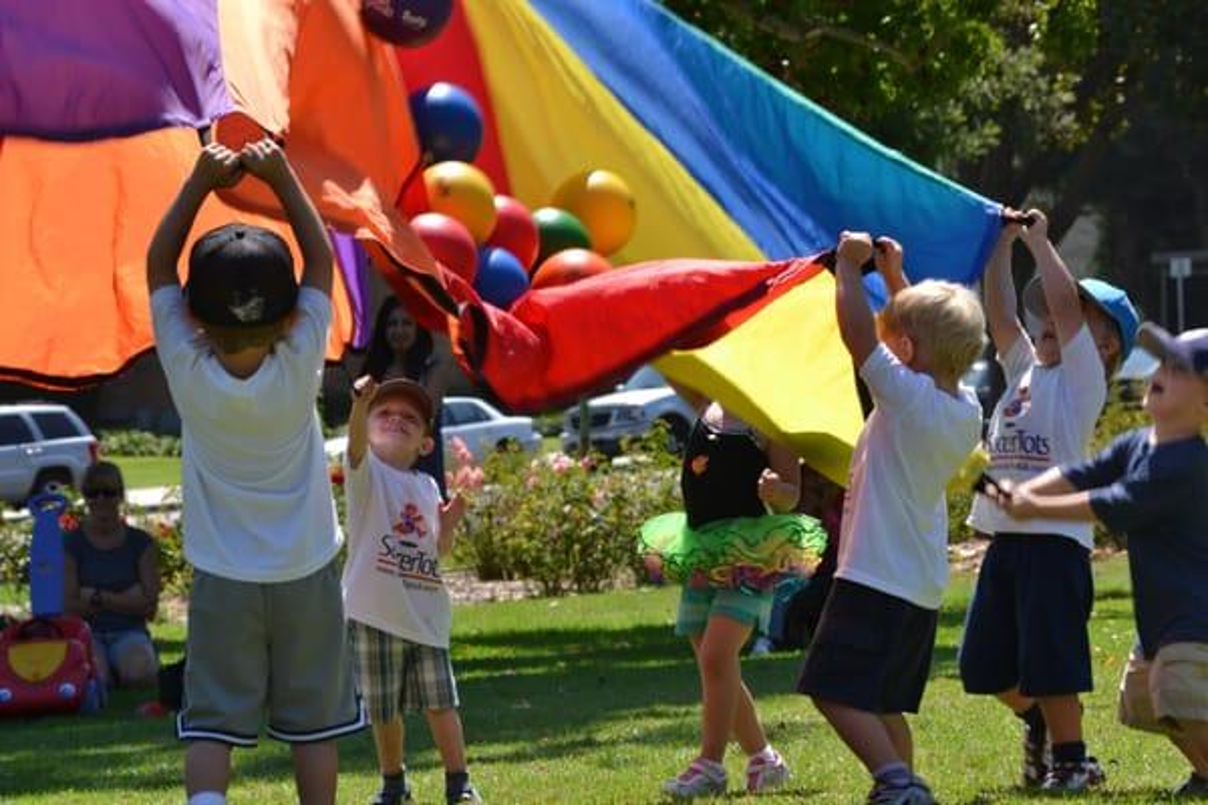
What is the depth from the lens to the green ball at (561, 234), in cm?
1485.5
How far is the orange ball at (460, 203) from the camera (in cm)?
1426.2
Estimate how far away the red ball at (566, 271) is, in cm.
1421.0
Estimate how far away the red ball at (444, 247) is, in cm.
1375.9
